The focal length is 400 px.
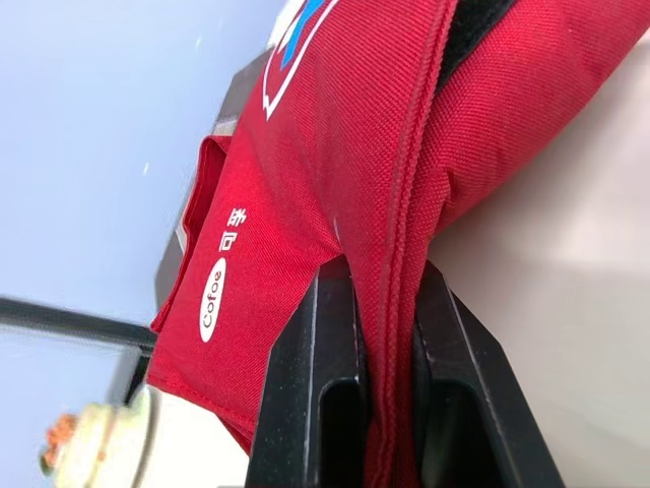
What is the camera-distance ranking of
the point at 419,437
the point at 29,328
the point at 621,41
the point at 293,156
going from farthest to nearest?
the point at 29,328 > the point at 293,156 > the point at 621,41 > the point at 419,437

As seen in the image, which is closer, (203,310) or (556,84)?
(556,84)

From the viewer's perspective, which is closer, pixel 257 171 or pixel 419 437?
pixel 419 437

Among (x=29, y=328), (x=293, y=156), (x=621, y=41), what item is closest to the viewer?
(x=621, y=41)

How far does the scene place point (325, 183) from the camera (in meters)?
0.10

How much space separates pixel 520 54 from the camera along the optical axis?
0.240 ft

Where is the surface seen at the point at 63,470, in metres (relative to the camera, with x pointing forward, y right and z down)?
(0.372, -0.250, 0.220)

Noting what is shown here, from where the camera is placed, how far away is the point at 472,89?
71 mm

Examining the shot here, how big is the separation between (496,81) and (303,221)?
0.06 meters

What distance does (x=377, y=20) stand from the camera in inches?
3.15

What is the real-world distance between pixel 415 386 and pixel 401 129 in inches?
1.64

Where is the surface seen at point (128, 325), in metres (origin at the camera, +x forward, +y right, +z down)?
(0.679, -0.340, 0.148)

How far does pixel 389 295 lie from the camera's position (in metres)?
0.06

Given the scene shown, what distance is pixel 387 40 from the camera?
7.5cm

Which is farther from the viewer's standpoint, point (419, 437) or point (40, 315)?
point (40, 315)

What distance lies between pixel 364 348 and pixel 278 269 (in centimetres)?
6.1

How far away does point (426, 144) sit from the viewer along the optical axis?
0.07 metres

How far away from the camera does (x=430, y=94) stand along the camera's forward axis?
0.07 meters

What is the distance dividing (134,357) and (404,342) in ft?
2.40

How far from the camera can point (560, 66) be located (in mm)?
78

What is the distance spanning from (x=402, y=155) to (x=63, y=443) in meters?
0.46

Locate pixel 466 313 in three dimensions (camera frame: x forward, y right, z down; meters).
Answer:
(0.066, 0.024, 0.012)

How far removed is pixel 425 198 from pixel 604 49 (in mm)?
57
